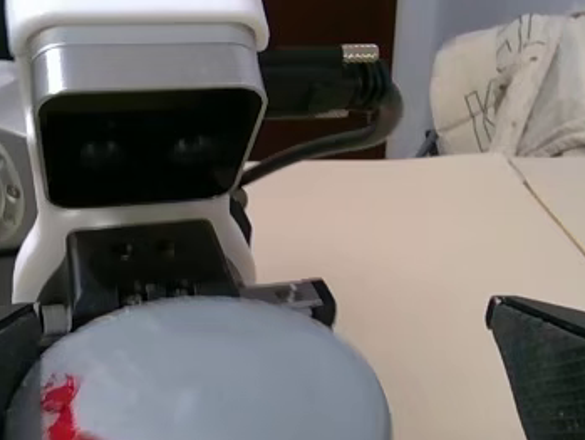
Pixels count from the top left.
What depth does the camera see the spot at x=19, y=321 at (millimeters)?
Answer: 86 millimeters
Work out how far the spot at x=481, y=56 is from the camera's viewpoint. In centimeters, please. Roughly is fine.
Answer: 135 centimeters
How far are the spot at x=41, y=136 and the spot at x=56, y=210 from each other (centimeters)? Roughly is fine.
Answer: 3 centimeters
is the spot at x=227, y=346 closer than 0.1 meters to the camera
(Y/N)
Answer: Y
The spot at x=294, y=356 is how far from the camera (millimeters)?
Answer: 82 millimeters
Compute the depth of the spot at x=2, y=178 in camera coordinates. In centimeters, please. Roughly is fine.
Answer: 21 centimeters
